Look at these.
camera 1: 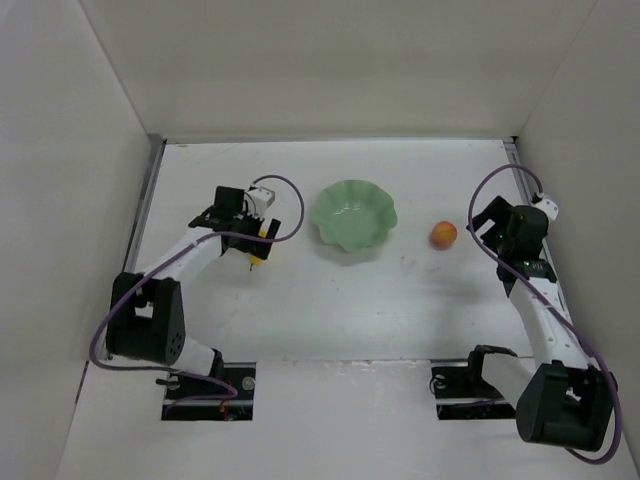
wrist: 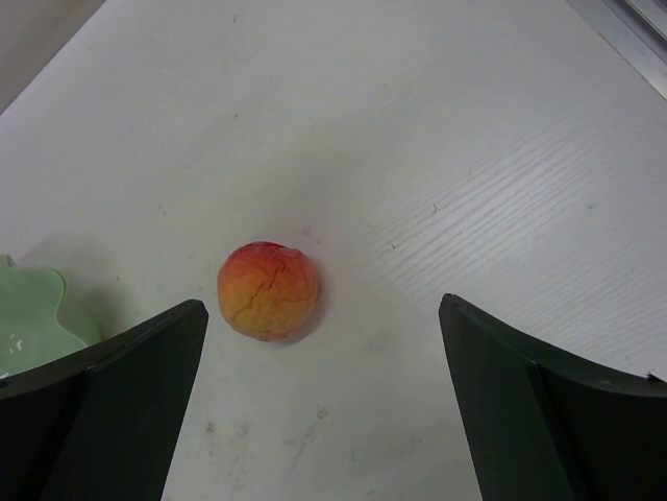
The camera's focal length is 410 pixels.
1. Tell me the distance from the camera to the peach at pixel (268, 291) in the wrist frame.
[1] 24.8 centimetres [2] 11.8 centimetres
1
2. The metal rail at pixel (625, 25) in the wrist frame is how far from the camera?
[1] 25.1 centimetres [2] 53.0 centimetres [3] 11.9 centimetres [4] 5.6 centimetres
1
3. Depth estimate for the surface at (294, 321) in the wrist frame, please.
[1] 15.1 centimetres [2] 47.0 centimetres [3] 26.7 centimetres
3
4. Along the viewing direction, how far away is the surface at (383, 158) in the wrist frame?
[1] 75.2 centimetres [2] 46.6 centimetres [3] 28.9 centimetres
3
